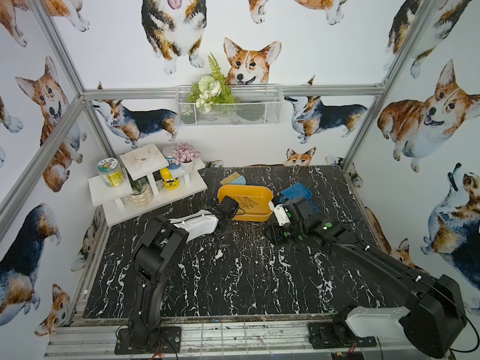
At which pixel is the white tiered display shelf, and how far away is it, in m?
(154, 183), 1.058 m
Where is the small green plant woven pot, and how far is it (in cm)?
(141, 194), 102.8 cm
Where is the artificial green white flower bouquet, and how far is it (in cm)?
(211, 88), 79.2 cm
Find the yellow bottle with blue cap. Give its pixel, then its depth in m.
(171, 183), 1.096 m
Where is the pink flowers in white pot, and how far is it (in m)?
(184, 155), 0.931 m
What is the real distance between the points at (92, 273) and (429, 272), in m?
1.192
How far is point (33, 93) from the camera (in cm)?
70.7
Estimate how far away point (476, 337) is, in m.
0.404
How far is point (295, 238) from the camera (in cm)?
67.1
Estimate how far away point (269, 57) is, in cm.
87.6
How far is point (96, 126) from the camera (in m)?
1.029
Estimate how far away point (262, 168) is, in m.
1.247
